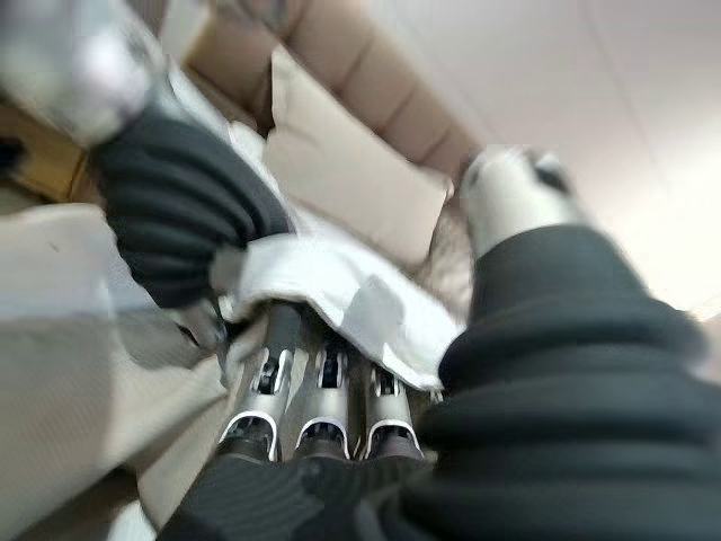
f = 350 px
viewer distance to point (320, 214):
35.8 in
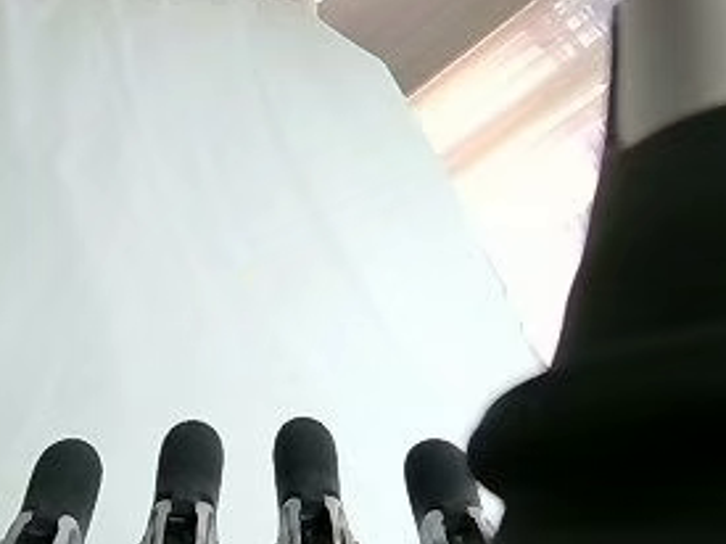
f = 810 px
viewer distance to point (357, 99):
36.9 in
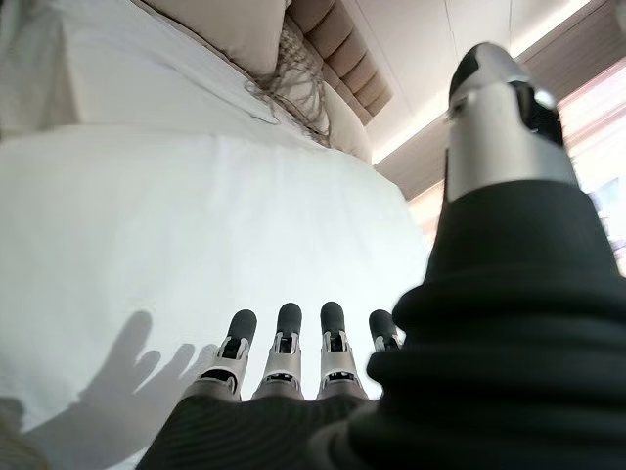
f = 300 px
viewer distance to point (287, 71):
44.5 in
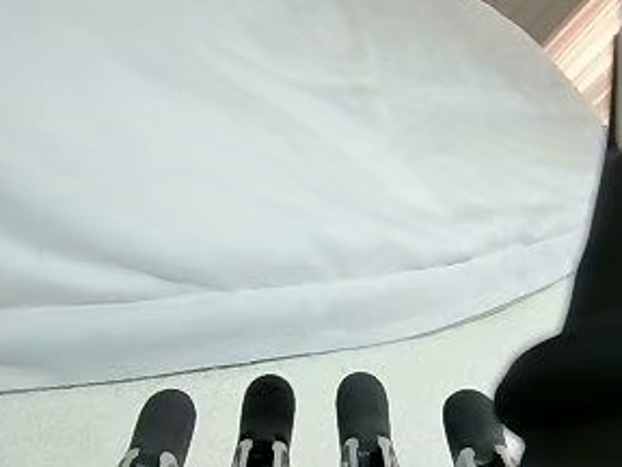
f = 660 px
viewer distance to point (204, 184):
15.3 in
